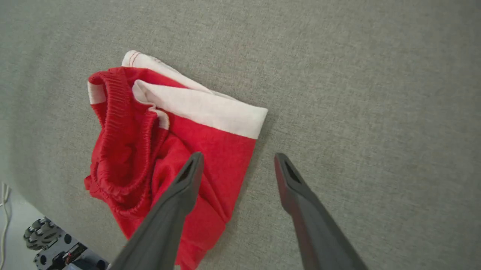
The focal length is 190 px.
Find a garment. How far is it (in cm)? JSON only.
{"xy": [167, 119], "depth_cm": 16.3}
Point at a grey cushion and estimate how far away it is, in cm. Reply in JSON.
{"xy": [359, 68], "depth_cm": 16.5}
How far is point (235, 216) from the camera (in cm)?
17.1
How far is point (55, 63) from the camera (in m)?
0.23
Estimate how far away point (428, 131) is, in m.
0.15
